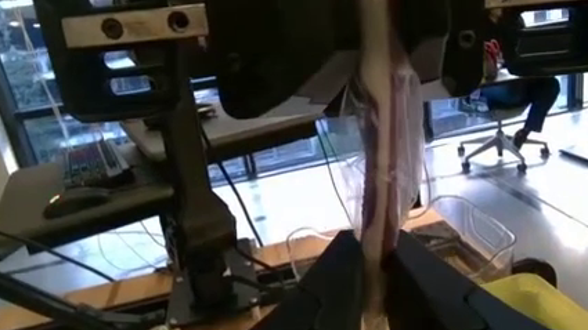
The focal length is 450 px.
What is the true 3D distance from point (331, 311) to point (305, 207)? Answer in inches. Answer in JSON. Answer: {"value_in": 119.7}
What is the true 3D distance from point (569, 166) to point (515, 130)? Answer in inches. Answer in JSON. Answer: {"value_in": 27.3}
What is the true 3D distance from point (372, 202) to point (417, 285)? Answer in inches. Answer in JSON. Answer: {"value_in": 0.9}
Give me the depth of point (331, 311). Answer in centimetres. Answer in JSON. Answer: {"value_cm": 6.4}
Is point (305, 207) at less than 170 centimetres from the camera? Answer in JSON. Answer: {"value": false}
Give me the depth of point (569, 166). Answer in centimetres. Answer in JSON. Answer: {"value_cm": 305.5}
